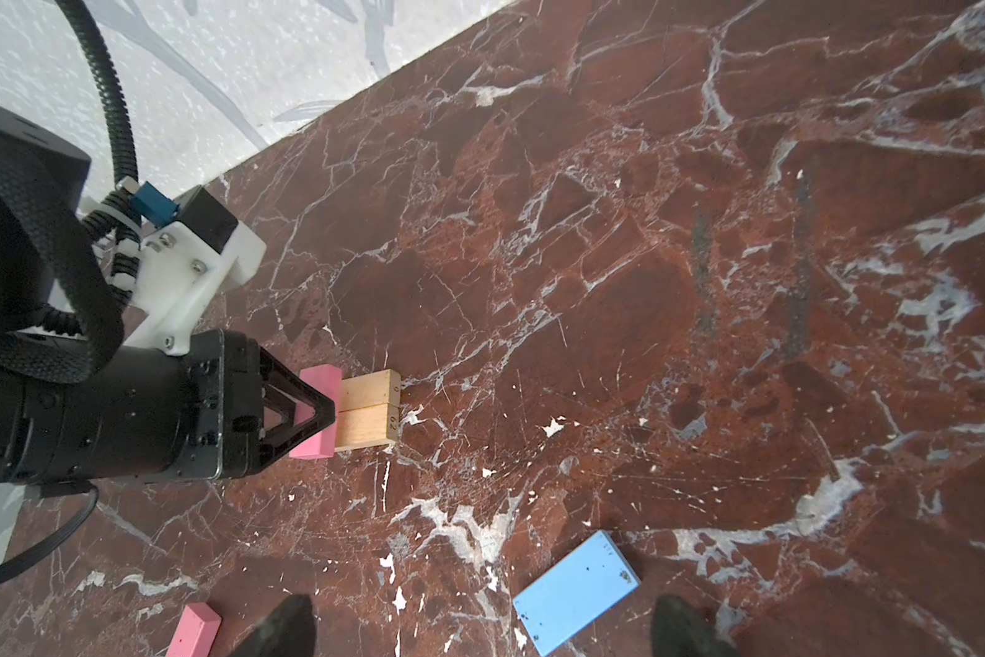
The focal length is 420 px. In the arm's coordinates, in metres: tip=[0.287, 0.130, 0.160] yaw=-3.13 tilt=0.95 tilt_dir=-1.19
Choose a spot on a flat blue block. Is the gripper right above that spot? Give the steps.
Flat blue block: at (574, 594)
Where the gripper would land: (600, 585)
Gap right in the image ≈ -0.013 m
Gap up in the image ≈ -0.004 m
Image right, in the arm's axes = (cos(yaw), sin(yaw)) = (cos(-3.13), sin(-3.13)) = (-1.000, -0.012)
Image up, in the arm's axes = (-sin(yaw), cos(yaw)) = (0.012, -1.000)
Move = gap right × image right + gap up × image up = -0.013 × (-1.000, -0.012) + (-0.004) × (0.012, -1.000) = (0.013, 0.004) m
Target = tip + move = (0.287, 0.130) + (0.013, 0.004) = (0.300, 0.134) m
Length of the move = √(0.013² + 0.004²) = 0.014 m
Lined up (within 0.02 m)? 0.014 < 0.02, so yes
